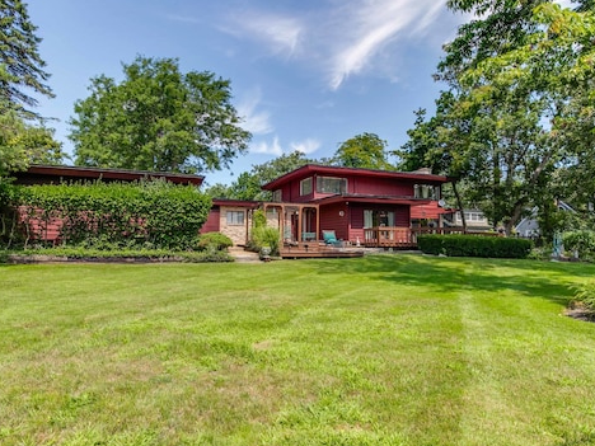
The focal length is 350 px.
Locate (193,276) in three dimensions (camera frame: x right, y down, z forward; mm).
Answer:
(-2769, 1415, 9112)

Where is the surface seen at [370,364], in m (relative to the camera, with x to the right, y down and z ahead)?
(0.66, 1.31, 3.32)

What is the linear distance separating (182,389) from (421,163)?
90.3 feet

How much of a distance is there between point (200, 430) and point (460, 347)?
9.43 ft

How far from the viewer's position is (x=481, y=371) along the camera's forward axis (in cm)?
326

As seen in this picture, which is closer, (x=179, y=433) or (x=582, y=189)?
(x=179, y=433)

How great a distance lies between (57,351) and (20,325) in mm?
1312

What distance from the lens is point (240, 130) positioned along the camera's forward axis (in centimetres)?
3185

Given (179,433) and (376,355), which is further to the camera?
(376,355)

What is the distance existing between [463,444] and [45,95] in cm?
2847

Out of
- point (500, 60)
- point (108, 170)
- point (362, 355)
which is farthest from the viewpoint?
point (108, 170)

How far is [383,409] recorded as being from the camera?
253 cm

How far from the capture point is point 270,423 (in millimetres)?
2303

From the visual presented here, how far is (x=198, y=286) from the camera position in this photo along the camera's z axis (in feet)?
24.6

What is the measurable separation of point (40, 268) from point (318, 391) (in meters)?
10.2

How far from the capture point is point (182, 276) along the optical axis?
902 centimetres

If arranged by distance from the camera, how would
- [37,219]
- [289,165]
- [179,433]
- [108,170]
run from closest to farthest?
[179,433] < [37,219] < [108,170] < [289,165]

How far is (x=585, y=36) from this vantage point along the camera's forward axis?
6.42 meters

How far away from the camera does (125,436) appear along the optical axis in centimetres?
208

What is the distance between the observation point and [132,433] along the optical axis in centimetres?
211

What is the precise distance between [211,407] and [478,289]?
23.1 ft

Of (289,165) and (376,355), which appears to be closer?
(376,355)

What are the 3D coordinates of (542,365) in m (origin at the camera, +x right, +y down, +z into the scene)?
(2.24, 1.32, 3.45)
